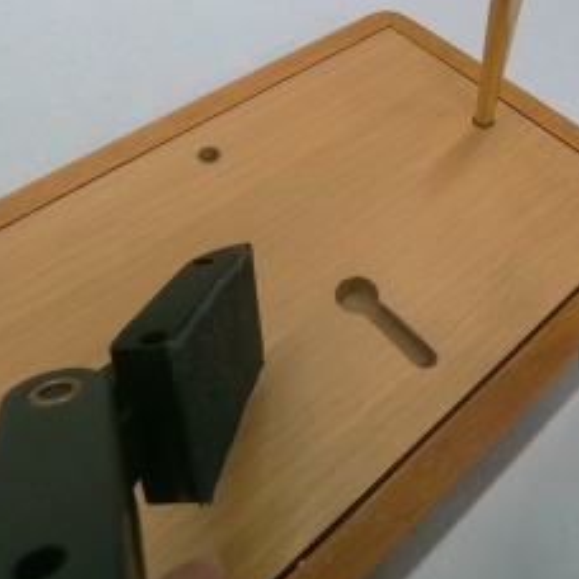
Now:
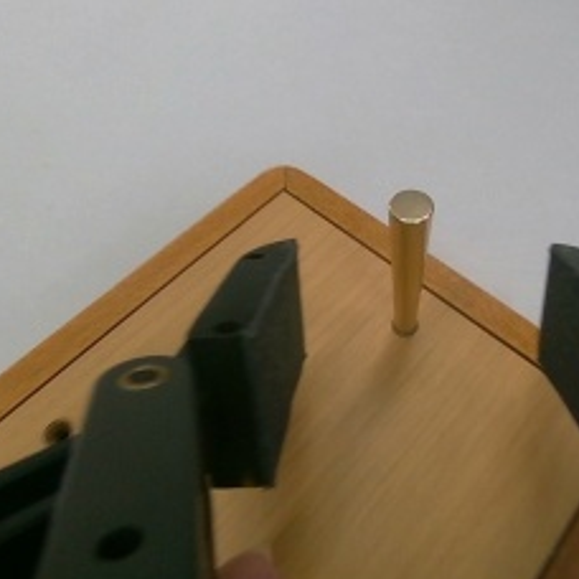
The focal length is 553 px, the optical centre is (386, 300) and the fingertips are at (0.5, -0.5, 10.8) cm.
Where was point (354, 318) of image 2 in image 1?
[441, 112]
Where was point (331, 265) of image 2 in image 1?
[425, 78]
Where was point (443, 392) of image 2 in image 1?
[509, 164]
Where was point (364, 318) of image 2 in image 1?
[450, 113]
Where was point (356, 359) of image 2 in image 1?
[442, 137]
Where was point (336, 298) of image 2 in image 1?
[424, 101]
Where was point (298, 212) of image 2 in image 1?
[399, 42]
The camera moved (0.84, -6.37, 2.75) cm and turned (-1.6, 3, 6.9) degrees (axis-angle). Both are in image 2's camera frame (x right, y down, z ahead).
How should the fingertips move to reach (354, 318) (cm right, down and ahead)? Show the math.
Match in image 1: (441, 112)
Lens distortion: small
With the camera's turn undone = (441, 112) rotated by (1.6, -3, -6.9) degrees = (388, 92)
Shift in y = 92 - 318 = -226 px
Pixels from centre = 92 - 300 = -208 px
Depth = (focal length × move down - pixels from centre × move ahead) / shift = (553 × (-6.37) - (-208) × 2.75) / (-226) = (-3522.61 - (-572)) / (-226) = -2950.61 / (-226) = 13.1 cm
Right of the camera = (x - centre x) × depth / focal length = (354 - 386) × 13.1 / 553 = -0.8 cm
Down from the camera = (y - centre y) × depth / focal length = (318 - 300) × 13.1 / 553 = 0.4 cm
Offset = (right, down, depth) - fingertips = (-0.8, 0.4, 13.1) - (0.5, -0.5, 10.8) = (-1.3, 0.9, 2.3) cm
Is that point where the fingertips would close? no
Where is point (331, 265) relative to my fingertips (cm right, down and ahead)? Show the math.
Match in image 1: (425, 78)
Lens distortion: small
With the camera's turn undone = (425, 78) rotated by (1.6, -3, -6.9) degrees = (368, 59)
Shift in y = 59 - 265 = -206 px
Pixels from centre = 59 - 300 = -241 px
Depth = (focal length × move down - pixels from centre × move ahead) / shift = (553 × (-6.37) - (-241) × 2.75) / (-206) = (-3522.61 - (-662.75)) / (-206) = -2859.86 / (-206) = 13.9 cm
Right of the camera = (x - centre x) × depth / focal length = (331 - 386) × 13.9 / 553 = -1.4 cm
Down from the camera = (y - centre y) × depth / focal length = (265 - 300) × 13.9 / 553 = -0.9 cm
Offset = (right, down, depth) - fingertips = (-1.4, -0.9, 13.9) - (0.5, -0.5, 10.8) = (-1.9, -0.4, 3.1) cm
Is that point where the fingertips would close? no
